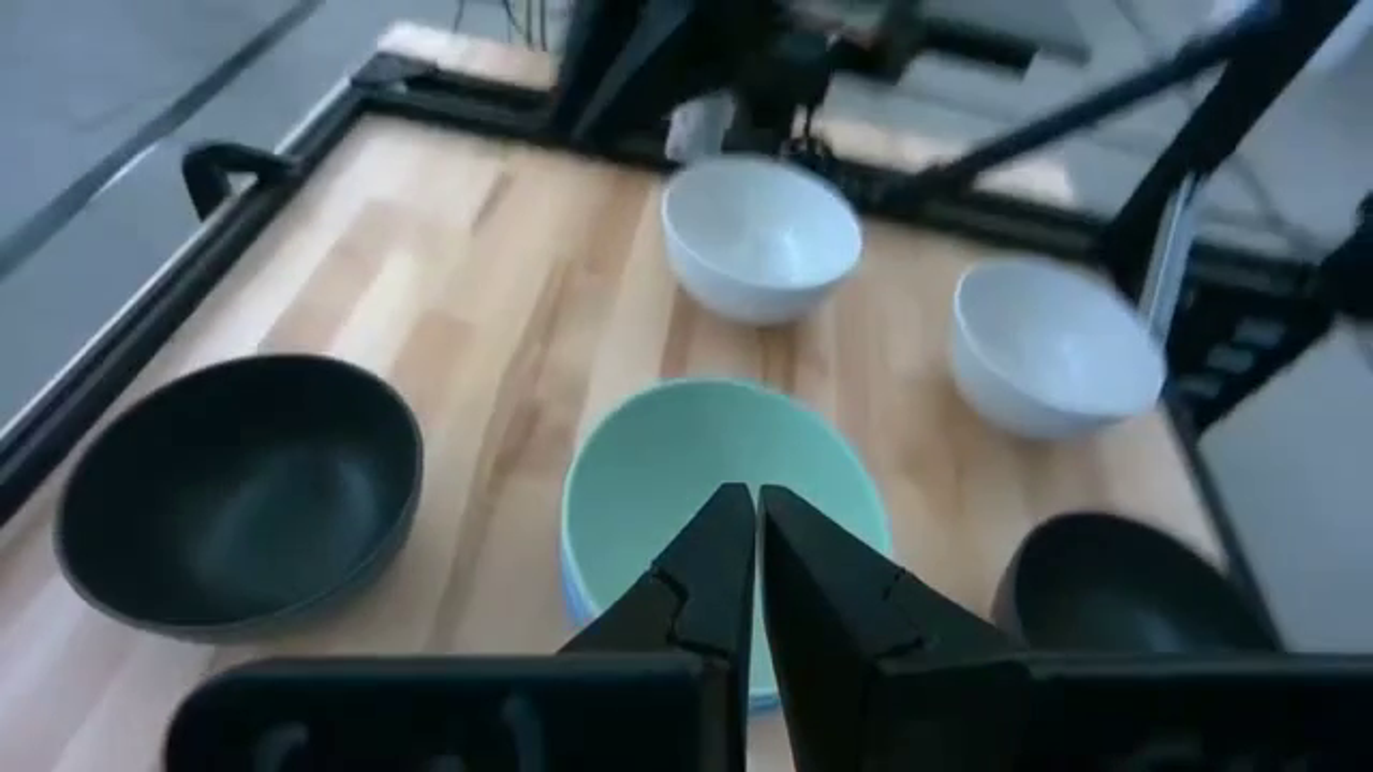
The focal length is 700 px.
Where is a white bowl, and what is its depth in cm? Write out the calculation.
Pixel: (760, 224)
Edges: (666, 239), (861, 239)
Span in the image = 861 - 666 = 195 px
Physical span ~ 14.9 cm
Depth = focal length * physical span / span in the image = 700 * 14.9 / 195 = 53.5 cm
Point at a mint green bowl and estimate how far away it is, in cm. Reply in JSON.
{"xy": [702, 432], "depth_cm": 33.5}
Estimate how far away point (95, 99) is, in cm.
190.7
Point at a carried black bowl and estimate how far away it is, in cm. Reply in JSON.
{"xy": [237, 515], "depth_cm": 36.3}
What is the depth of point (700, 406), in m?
0.330
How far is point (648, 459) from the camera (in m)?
0.321
